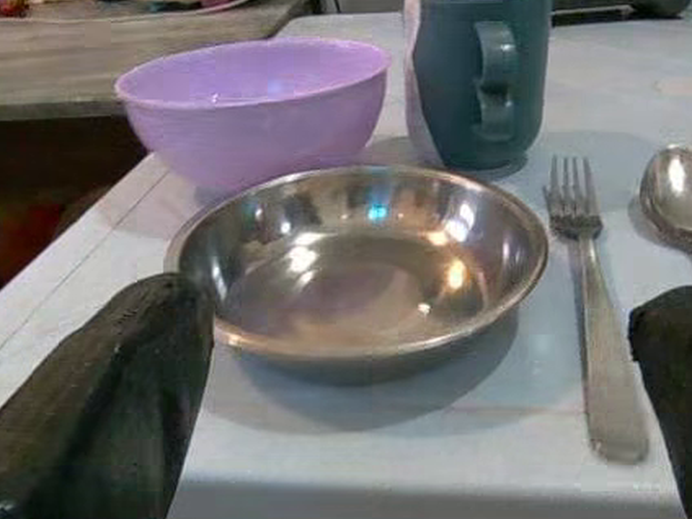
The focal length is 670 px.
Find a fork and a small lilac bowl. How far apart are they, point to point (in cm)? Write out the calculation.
Fork: at (612, 412), depth: about 20.3 cm
Small lilac bowl: at (235, 115), depth: about 28.6 cm
Offset across the image: about 17.3 cm
Depth offset = 28.6 - 20.3 = 8.3 cm
Straight-line distance = sqrt(offset across the image^2 + depth offset^2) = sqrt(17.3^2 + 8.3^2) = 19.2 cm
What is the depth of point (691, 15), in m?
0.686
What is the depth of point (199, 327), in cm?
9.6
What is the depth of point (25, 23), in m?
0.869
